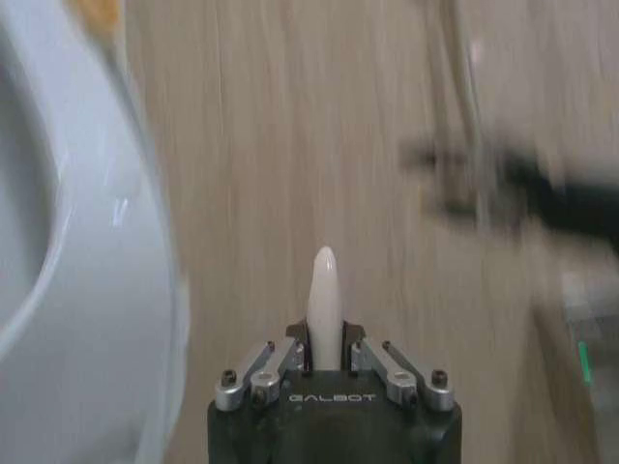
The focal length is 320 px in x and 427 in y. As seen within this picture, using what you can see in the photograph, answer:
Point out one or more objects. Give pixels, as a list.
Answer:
- thin white-handled toilet brush (322, 307)

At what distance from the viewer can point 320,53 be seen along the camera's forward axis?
56.6 cm

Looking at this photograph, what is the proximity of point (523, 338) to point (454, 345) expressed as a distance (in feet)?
0.289

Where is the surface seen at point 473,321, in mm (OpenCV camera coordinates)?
(229, 92, 441)

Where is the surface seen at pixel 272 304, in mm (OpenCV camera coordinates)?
(-70, 91, 548)

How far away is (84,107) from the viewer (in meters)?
0.237

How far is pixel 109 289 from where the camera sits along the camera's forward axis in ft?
0.700

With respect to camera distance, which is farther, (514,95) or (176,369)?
(514,95)

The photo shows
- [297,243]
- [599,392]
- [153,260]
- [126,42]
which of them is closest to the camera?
[153,260]

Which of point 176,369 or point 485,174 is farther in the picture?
point 485,174

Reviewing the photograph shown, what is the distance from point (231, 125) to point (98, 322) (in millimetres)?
454

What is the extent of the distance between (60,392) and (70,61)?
0.185 meters

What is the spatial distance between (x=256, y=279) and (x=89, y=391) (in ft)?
1.193

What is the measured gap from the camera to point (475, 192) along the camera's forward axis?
457mm

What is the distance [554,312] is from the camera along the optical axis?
40.8 centimetres

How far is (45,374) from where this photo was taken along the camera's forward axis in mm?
179

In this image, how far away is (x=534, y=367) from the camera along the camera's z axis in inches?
16.17

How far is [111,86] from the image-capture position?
273 mm
